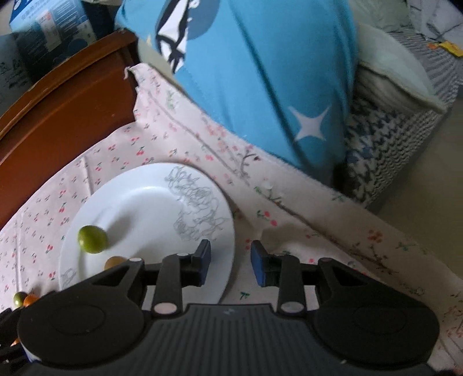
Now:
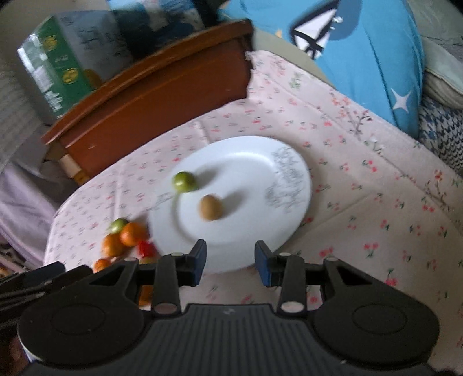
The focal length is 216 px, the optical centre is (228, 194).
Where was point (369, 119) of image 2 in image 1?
[257, 158]
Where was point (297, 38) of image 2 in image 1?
[161, 43]
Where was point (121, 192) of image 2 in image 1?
[21, 250]
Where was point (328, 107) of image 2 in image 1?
[205, 137]
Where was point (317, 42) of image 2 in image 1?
[178, 47]
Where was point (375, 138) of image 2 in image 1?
[269, 184]
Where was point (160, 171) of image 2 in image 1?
[48, 225]
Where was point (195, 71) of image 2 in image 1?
[74, 99]
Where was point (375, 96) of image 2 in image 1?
[261, 122]
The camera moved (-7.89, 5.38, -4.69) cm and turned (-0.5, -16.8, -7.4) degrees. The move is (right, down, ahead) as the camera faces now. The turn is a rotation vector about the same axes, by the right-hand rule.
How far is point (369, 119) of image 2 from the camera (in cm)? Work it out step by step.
Match in image 1: (257, 158)
Lens distortion: too large to triangulate
Estimated depth ≈ 16.6 cm
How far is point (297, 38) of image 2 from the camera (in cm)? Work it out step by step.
Match in image 1: (161, 43)
Lens distortion: too large to triangulate
Estimated depth ≈ 20.1 cm
